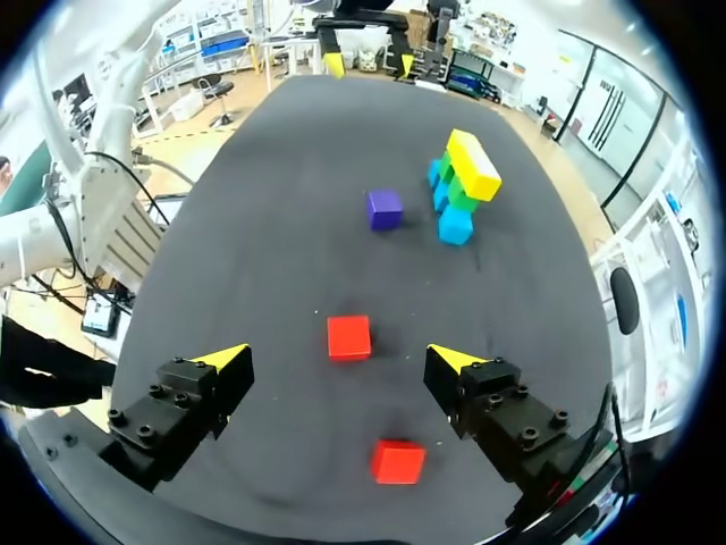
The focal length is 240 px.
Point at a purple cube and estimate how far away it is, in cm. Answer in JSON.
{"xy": [383, 201], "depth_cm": 24.0}
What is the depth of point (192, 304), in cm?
20.3
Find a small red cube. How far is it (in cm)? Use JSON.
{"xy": [348, 332], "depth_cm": 17.1}
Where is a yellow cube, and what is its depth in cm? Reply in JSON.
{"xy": [480, 178], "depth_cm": 19.2}
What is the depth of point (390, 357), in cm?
19.2
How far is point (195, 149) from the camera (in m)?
1.596
